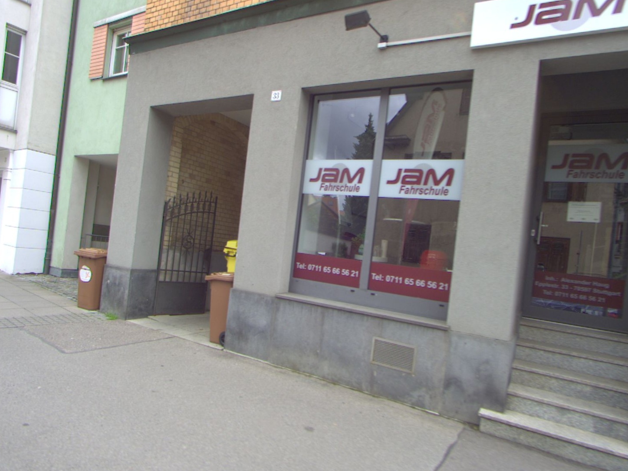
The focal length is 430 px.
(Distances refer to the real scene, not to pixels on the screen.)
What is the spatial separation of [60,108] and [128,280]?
18.3 ft

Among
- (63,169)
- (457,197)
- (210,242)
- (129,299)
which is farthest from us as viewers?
(63,169)

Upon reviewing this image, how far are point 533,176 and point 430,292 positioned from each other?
5.04 feet

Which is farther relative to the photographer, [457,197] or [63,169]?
[63,169]

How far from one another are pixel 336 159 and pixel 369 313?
2326mm

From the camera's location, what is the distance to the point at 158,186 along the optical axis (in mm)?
6691

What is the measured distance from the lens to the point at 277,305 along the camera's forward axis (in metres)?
5.00

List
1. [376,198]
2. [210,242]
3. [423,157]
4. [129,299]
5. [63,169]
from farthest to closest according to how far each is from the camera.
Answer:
[63,169] → [210,242] → [129,299] → [423,157] → [376,198]

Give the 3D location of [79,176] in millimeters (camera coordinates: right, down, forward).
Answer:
(-5257, -1271, 9512)

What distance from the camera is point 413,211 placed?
530cm

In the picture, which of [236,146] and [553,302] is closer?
[553,302]

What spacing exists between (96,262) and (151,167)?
167cm

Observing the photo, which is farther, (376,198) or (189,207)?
(189,207)

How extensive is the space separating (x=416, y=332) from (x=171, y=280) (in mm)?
4464

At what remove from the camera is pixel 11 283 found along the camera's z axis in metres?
8.20

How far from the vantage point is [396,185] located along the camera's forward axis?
15.4 ft

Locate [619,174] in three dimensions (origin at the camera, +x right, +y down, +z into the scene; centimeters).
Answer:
(323, -61, 464)

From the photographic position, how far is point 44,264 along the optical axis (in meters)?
9.50

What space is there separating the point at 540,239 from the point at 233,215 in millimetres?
5625

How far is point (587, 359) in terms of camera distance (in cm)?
417

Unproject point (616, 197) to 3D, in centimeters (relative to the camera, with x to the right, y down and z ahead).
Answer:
(520, -62, 752)

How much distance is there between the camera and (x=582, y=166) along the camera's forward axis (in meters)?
4.76

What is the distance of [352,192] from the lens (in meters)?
4.95
